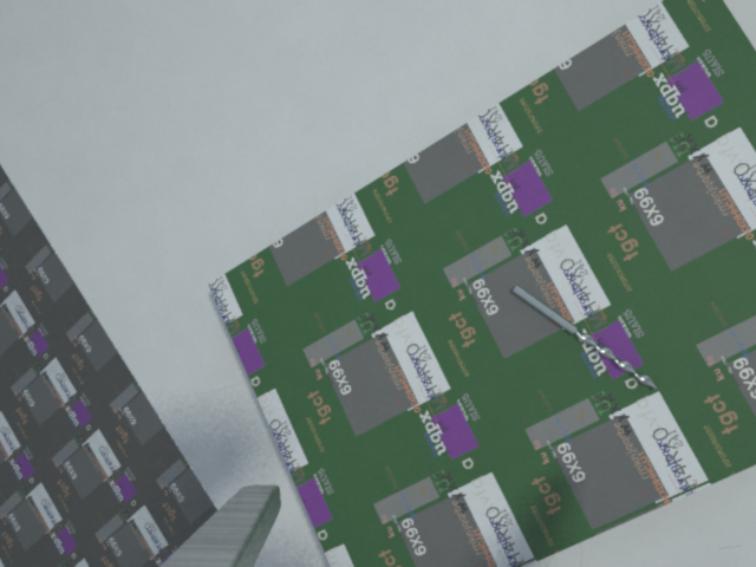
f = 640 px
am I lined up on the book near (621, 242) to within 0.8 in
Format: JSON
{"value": false}
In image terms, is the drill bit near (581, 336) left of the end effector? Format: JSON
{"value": false}
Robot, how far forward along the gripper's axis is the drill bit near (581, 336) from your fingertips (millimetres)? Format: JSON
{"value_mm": 108}
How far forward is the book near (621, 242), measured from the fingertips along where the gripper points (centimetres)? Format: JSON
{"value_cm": 11.7}
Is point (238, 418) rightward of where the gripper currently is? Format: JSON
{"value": false}
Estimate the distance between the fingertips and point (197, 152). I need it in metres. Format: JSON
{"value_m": 0.246}
